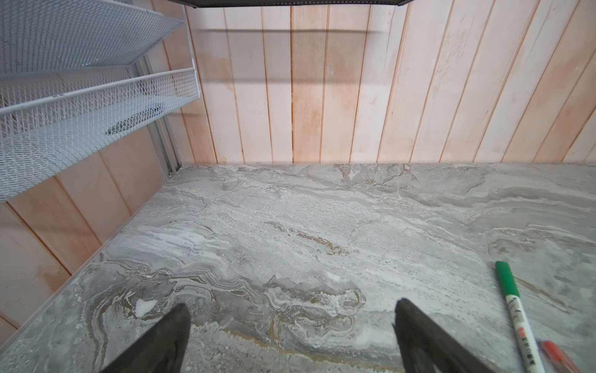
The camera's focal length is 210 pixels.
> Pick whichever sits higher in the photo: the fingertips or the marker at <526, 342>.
the fingertips
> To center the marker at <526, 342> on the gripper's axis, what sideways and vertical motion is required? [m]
right by 0.201 / down by 0.101
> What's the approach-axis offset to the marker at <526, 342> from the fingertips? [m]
0.042
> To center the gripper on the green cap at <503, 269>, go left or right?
right
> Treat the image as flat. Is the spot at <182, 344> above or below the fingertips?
below
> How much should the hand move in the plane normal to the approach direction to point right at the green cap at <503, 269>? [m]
right by 0.229 / down by 0.085
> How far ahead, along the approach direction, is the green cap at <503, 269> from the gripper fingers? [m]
0.103
